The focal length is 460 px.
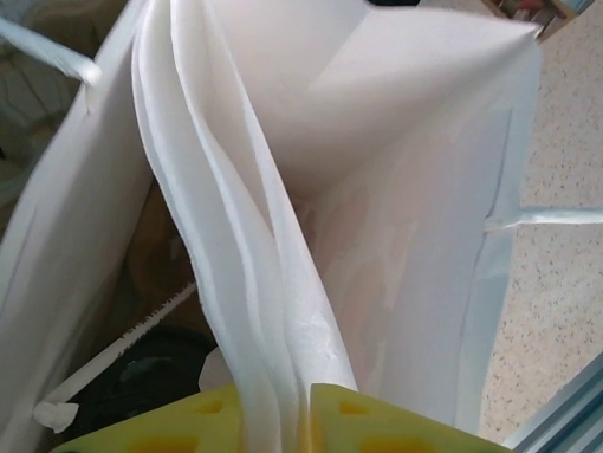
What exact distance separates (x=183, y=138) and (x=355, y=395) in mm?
61

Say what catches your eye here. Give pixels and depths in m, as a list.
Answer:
- takeout coffee [147,377]: 0.210 m

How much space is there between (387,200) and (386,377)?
3.03 inches

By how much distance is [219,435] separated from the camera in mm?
67

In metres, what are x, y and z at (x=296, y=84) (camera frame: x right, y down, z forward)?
(-0.002, -0.051, 0.167)

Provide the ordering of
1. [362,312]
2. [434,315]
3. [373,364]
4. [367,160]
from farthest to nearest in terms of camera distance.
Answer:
[367,160], [362,312], [373,364], [434,315]

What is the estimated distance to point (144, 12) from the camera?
101 mm

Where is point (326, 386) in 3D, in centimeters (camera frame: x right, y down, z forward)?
(0.5, 3.0, 8.6)

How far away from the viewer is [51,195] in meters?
0.092

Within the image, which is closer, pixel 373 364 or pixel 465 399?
pixel 465 399

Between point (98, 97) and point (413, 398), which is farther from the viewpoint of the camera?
point (413, 398)

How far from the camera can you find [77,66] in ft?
0.294

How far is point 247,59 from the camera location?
154mm

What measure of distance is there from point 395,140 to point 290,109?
0.050 metres

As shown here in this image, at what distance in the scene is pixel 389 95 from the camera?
16.8 cm

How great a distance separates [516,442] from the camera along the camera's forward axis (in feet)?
1.321

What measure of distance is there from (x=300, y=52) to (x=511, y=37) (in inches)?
2.43

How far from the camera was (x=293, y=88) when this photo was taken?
169 mm
